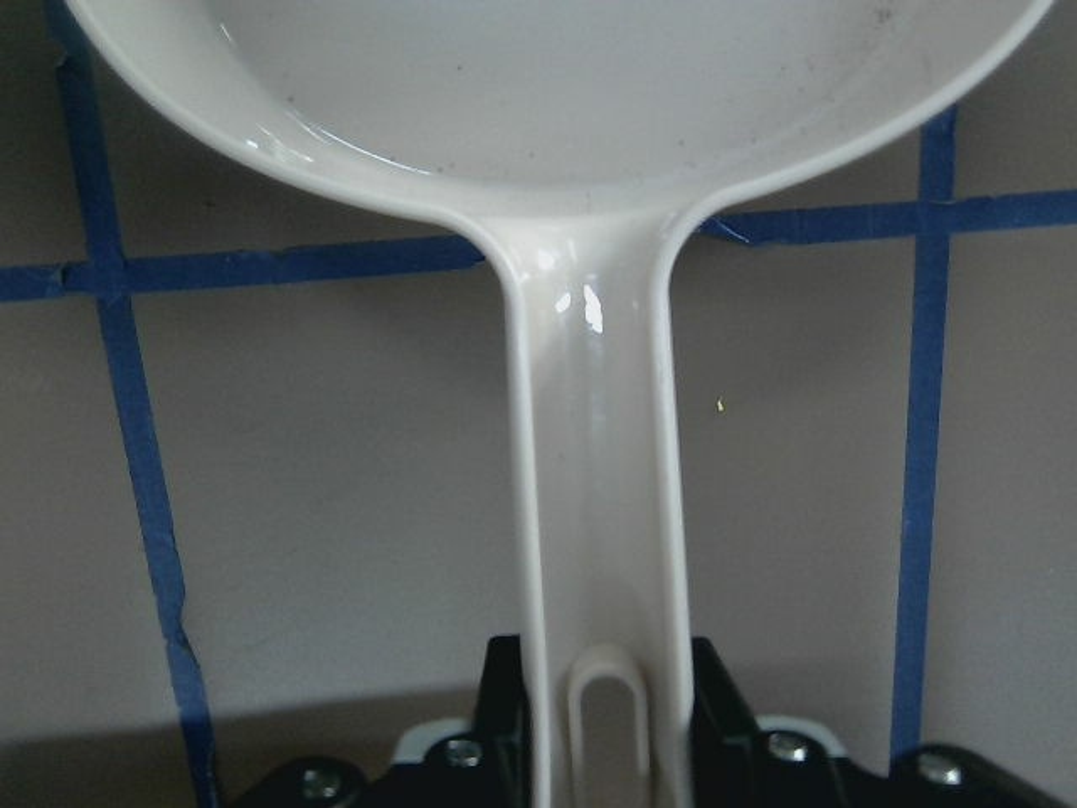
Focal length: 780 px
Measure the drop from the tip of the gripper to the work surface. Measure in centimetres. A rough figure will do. 8 centimetres
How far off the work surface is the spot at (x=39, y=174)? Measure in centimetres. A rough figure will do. 0 centimetres
